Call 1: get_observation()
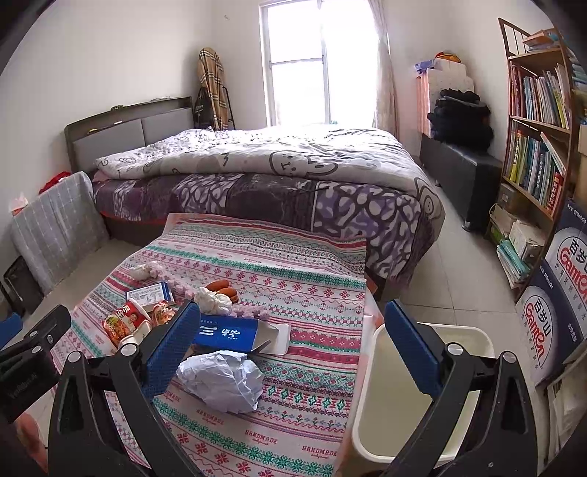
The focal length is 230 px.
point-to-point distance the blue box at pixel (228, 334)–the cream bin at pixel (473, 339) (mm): 411
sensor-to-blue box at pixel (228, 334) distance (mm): 296
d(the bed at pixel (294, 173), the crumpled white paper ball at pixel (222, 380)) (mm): 572
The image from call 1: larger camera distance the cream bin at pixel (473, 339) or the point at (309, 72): point at (309, 72)
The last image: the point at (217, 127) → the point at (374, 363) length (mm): 2770
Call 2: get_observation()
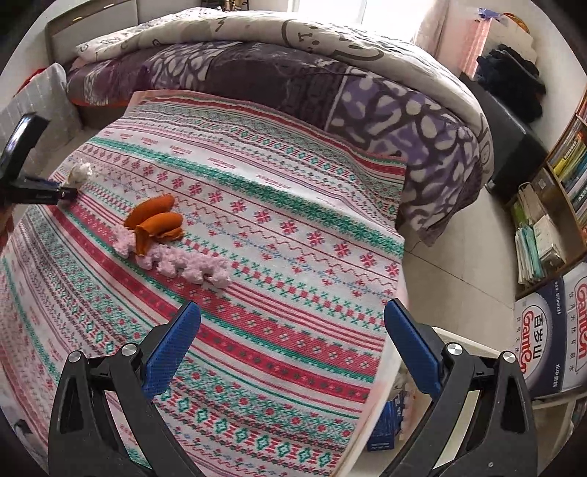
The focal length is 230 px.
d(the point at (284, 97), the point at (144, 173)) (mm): 255
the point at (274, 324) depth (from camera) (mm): 181
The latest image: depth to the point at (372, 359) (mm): 170
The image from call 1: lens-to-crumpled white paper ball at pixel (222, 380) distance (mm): 217
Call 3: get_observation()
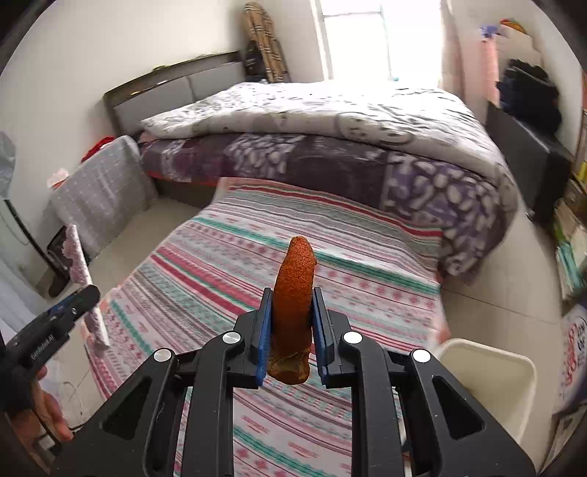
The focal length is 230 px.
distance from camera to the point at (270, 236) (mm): 457
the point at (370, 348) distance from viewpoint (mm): 69
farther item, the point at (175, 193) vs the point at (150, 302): point at (175, 193)
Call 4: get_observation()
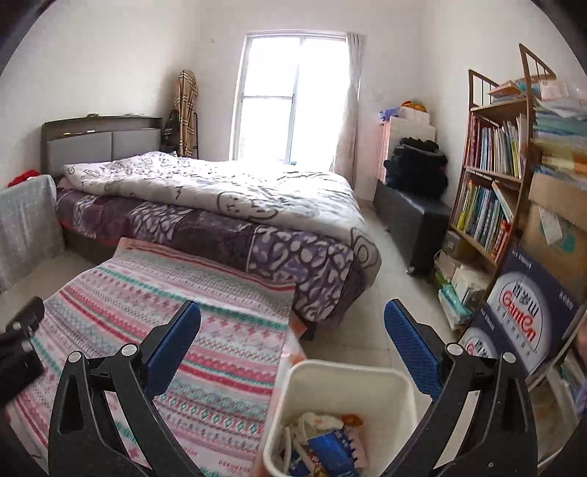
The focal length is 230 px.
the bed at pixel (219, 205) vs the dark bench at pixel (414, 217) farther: dark bench
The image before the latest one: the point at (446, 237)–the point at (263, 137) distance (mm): 610
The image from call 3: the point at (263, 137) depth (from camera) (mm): 691
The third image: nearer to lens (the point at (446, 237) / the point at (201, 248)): point at (446, 237)
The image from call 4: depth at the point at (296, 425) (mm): 382
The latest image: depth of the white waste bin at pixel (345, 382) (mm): 354
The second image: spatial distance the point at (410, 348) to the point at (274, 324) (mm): 123
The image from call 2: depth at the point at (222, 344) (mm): 168
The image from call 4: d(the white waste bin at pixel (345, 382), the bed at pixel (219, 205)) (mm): 619
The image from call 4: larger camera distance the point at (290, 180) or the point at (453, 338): point at (290, 180)
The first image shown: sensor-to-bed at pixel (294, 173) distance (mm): 652
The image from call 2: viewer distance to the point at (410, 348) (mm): 80
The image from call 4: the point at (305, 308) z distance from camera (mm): 555
